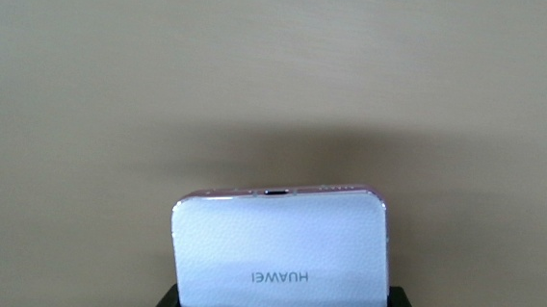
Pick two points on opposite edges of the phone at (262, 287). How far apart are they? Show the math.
Physical size ≈ 7.2 cm
Edge pixels: (178, 290), (388, 283)
Size in pixels = √((388 − 178)² + (290 − 283)²) = 210 px
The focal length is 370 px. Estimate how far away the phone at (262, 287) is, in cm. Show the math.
Depth = focal length × physical size / size in pixels = 370 × 7.2 / 210 = 12.7 cm
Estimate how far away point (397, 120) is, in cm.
18.5
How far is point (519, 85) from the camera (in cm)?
17.9
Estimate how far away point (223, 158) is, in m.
0.19
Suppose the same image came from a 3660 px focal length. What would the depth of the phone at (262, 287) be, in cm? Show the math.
Depth = focal length × physical size / size in pixels = 3660 × 7.2 / 210 = 125.5 cm
